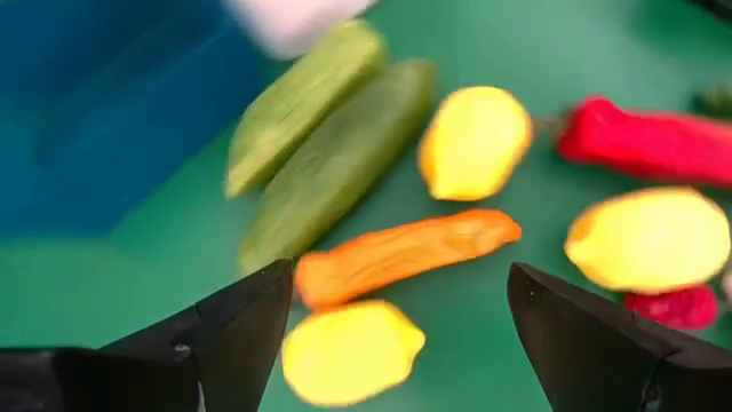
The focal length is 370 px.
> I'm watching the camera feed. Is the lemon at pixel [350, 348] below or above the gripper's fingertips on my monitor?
In the image, the lemon at pixel [350, 348] is below the gripper's fingertips.
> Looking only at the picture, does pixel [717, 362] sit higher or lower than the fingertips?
Pixel [717, 362] is lower in the picture.
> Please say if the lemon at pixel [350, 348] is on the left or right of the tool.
left
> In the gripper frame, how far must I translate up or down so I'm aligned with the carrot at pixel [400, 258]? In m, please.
It's 0.03 m down.
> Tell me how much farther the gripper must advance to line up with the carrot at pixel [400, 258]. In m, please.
About 0.06 m along the axis.
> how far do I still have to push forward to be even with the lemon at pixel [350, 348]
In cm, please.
4 cm or so.
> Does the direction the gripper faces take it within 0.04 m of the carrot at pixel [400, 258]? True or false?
true
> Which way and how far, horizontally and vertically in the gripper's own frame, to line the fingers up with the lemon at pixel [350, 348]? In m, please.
You'd move 0.02 m left and 0.06 m down.
